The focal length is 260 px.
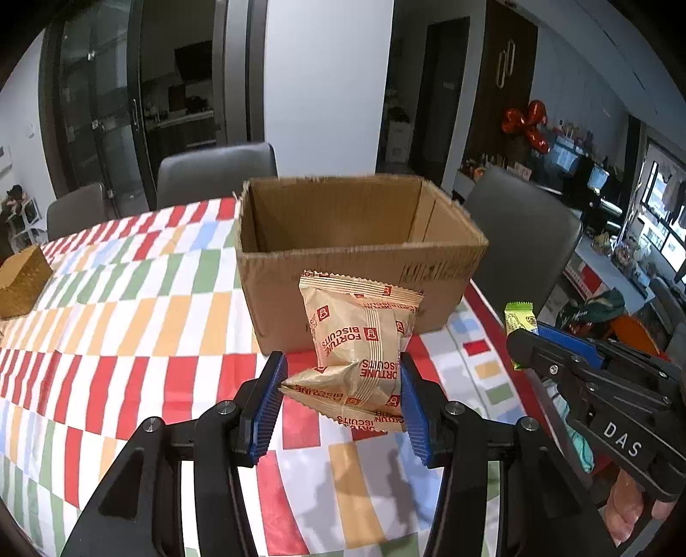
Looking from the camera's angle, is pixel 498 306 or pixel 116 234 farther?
pixel 498 306

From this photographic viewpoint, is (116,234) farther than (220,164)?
No

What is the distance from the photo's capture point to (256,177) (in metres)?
0.66

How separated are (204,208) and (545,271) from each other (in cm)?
86.4

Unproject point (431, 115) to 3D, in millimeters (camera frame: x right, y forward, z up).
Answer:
(1095, 2495, 2107)

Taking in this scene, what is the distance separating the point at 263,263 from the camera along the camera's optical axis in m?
0.19

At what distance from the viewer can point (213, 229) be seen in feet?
1.57

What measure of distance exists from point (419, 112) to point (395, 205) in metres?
3.35

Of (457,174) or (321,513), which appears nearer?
(321,513)

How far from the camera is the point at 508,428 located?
0.217 feet

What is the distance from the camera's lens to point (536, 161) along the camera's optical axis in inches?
76.93

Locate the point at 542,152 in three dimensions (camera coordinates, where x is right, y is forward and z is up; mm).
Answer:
(1850, 1621, 1274)

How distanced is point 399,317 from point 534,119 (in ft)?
9.54

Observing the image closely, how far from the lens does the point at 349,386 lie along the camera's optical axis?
0.330ft

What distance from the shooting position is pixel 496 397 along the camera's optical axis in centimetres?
26.3

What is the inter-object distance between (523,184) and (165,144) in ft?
11.91

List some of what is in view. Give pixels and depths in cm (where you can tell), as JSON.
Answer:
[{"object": "checked cloth", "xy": [129, 308], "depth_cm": 32.0}, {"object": "open cardboard box", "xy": [356, 252], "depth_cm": 20.2}, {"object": "small brown box", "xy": [22, 278]}]

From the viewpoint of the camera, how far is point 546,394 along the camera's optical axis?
0.836ft
